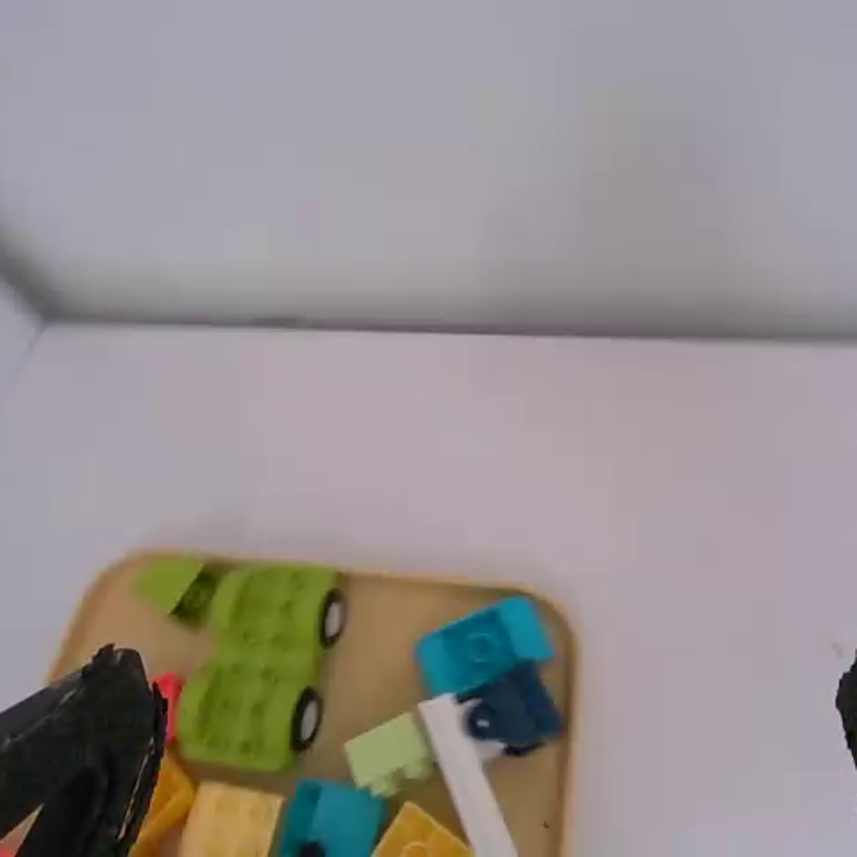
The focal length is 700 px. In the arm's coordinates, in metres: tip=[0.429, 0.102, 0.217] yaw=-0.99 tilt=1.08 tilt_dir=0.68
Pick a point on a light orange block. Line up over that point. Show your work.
Light orange block: pixel (231, 823)
Going straight down, the gripper lands at: (591, 843)
Error right in the image ≈ -0.152 m
Error up in the image ≈ 0.009 m
Image right, in the arm's axes = (cos(yaw), sin(yaw)) = (cos(-0.99), sin(-0.99)) = (0.549, -0.836)
Image up, in the arm's axes = (-sin(yaw), cos(yaw)) = (0.836, 0.549)
Move = error right × image right + error up × image up = -0.152 × (0.549, -0.836) + 0.009 × (0.836, 0.549) = (-0.076, 0.132) m
New position = tip + move = (0.429, 0.102) + (-0.076, 0.132) = (0.353, 0.234) m
Distance to move = √((-0.076)² + 0.132²) = 0.152 m
Lined up already (within 0.02 m)? 0.152 ≥ 0.02, so no
